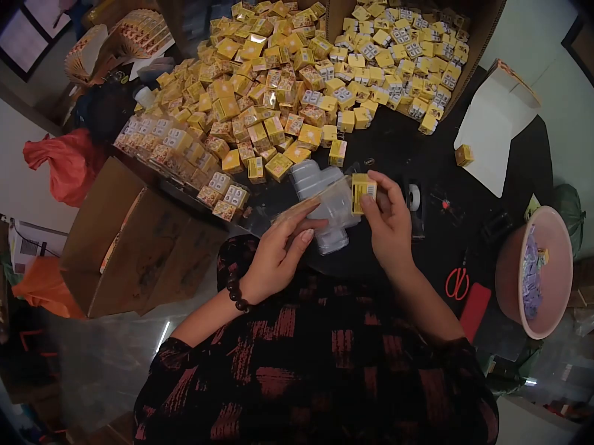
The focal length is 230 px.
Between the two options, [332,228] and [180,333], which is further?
[332,228]

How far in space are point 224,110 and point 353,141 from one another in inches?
12.69

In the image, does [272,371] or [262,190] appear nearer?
[272,371]

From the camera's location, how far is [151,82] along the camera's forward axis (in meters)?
0.659

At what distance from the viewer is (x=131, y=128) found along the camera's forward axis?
15.58 inches

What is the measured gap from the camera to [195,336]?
29.5 centimetres

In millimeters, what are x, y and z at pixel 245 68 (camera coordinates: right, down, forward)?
(-125, -371, 450)

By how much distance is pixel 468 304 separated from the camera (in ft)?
1.353

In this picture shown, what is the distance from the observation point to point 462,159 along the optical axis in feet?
1.555

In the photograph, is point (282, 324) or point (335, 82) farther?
point (335, 82)

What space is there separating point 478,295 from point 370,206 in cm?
42.0

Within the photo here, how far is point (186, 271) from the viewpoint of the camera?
871 mm

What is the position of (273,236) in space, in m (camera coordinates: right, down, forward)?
(-0.029, 0.017, 0.285)

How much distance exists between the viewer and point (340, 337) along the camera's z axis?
0.243m

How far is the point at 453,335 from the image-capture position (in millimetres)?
266

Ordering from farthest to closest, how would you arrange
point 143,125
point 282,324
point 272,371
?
point 143,125, point 282,324, point 272,371

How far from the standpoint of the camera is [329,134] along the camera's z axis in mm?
503

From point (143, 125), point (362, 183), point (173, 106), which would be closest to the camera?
point (362, 183)

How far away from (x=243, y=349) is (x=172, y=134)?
1.293ft

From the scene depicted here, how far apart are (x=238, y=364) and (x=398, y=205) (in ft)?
0.940

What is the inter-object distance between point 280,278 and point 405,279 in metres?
0.173

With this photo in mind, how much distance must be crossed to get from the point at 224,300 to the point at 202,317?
5.3cm

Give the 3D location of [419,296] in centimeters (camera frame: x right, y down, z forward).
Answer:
(17.4, 10.6, 28.1)
